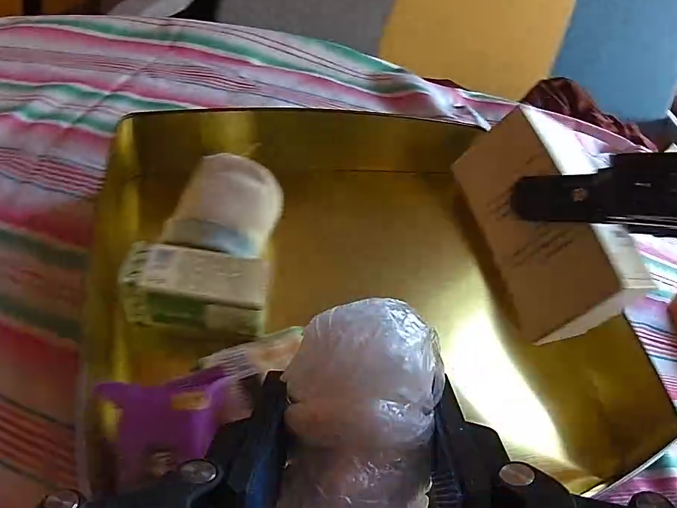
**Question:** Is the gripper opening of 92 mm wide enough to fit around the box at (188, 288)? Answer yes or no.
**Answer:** Yes

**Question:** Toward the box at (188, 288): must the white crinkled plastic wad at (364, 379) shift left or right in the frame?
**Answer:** left

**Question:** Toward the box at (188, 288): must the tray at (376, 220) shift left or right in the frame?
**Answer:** left

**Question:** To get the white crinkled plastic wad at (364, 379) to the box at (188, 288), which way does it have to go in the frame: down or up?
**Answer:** up

